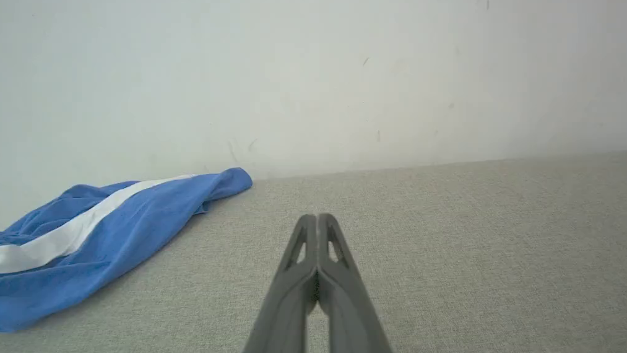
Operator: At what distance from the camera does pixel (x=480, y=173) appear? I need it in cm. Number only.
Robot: 40.4
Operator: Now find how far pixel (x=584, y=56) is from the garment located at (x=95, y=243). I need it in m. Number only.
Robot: 0.741
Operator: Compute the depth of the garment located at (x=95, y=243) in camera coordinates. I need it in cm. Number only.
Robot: 30.6
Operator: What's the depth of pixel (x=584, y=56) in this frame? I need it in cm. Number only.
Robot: 47.5
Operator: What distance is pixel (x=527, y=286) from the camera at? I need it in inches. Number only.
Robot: 9.3
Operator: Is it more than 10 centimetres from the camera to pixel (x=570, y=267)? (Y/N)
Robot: Y.
